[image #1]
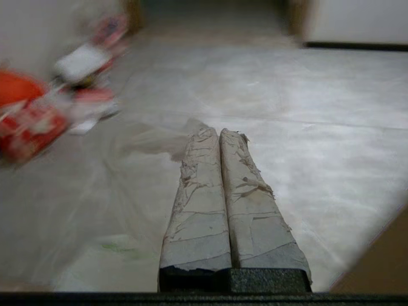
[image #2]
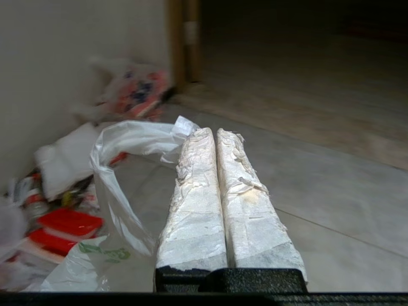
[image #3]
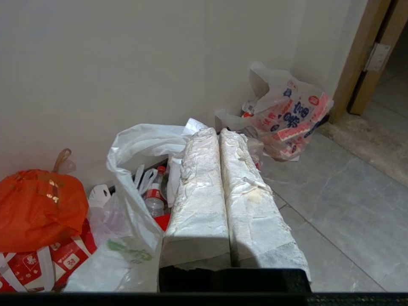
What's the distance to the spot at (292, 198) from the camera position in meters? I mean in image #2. 0.93 meters.
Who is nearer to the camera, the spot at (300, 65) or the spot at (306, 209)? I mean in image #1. The spot at (306, 209).
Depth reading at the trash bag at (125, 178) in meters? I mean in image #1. 1.00 meters.
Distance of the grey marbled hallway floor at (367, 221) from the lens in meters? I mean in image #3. 0.85 meters.
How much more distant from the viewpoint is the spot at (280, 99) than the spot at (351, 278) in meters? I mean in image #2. 0.59 meters.
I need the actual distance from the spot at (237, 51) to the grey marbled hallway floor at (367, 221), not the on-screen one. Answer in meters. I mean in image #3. 0.67 meters.
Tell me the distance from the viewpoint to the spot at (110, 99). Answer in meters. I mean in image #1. 1.29 meters.
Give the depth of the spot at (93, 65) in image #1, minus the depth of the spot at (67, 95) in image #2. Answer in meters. 0.38 meters.
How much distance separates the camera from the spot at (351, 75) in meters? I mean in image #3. 1.06 meters.
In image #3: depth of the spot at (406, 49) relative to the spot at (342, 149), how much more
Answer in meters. 0.58 meters.
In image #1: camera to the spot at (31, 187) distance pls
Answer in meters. 0.98 meters.
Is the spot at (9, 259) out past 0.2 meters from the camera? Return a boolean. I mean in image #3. True
